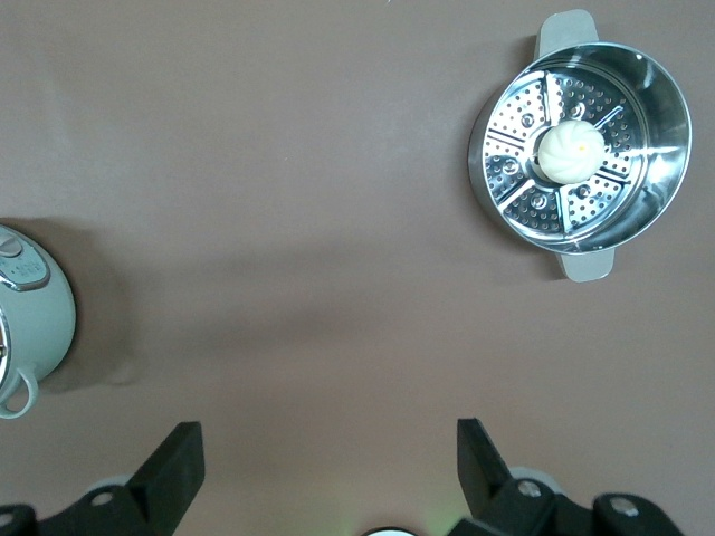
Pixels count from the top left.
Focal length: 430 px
Question: Could you check which is nearer to the camera, the spot at 302,213 or the spot at 486,480?
Answer: The spot at 486,480.

Question: Could you check which is nearer to the camera, the spot at 344,423 or the spot at 525,42?
Answer: The spot at 525,42.

Question: Could you check which is nearer to the camera, the spot at 504,468 or the spot at 530,32?
Answer: The spot at 504,468.

Question: what depth is the spot at 51,32 at
Answer in mm.
Answer: Approx. 554 mm.

